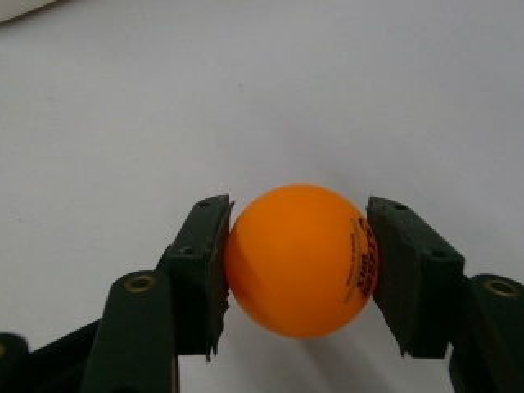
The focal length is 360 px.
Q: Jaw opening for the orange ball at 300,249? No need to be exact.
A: 3 cm
